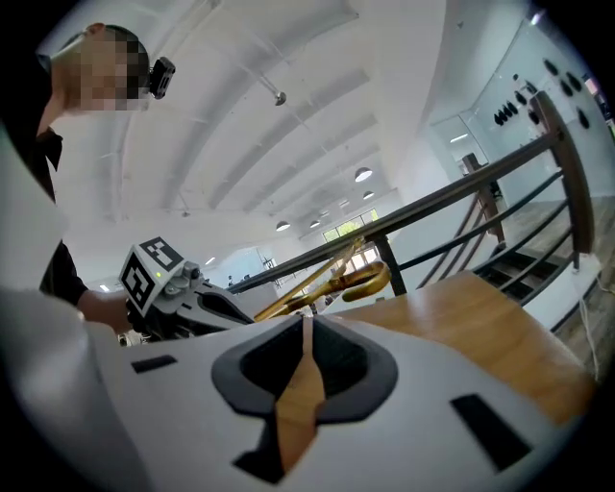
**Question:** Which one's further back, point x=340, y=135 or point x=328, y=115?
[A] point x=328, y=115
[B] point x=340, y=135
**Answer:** [B] point x=340, y=135

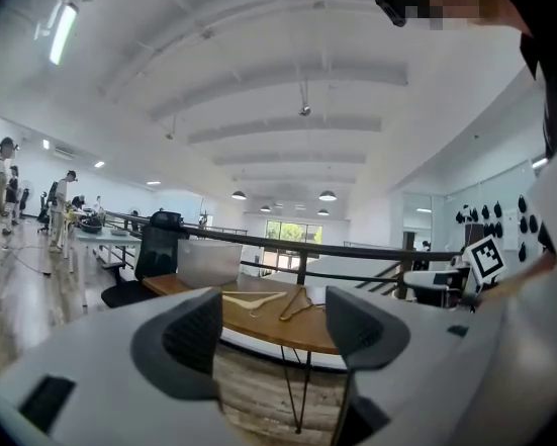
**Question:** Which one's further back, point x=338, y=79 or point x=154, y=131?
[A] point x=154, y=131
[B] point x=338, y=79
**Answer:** [A] point x=154, y=131

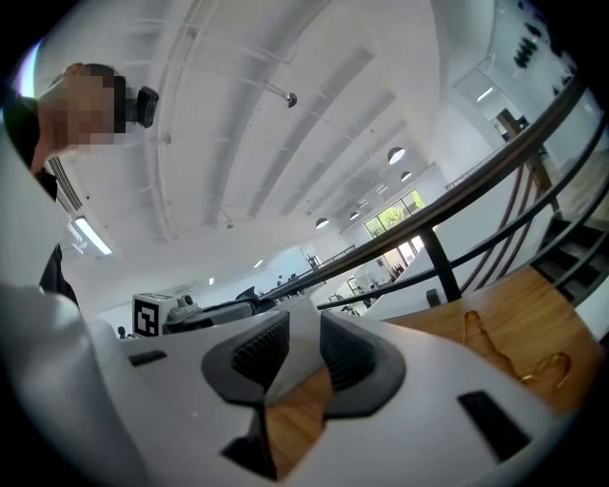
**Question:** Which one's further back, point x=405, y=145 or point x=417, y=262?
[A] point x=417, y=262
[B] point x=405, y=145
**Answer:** [B] point x=405, y=145

